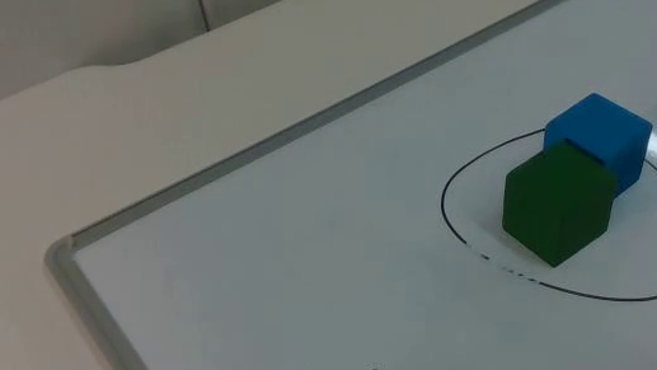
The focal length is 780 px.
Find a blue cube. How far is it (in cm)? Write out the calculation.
Position in the image: (597, 127)
Endpoints: (562, 113), (642, 164)
Span in the image = sqrt((642 - 562)**2 + (164 - 113)**2) = 95 px
Real span ~ 6.5 cm
Distance from the camera = focal length * real span / span in the image = 780 * 6.5 / 95 = 53.4 cm
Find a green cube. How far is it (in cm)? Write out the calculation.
Position in the image: (558, 195)
Endpoints: (524, 245), (590, 158)
Span in the image = sqrt((590 - 524)**2 + (245 - 158)**2) = 109 px
Real span ~ 6.8 cm
Distance from the camera = focal length * real span / span in the image = 780 * 6.8 / 109 = 48.7 cm
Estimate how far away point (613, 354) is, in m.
0.459
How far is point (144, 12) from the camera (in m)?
0.716
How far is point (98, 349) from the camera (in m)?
0.488
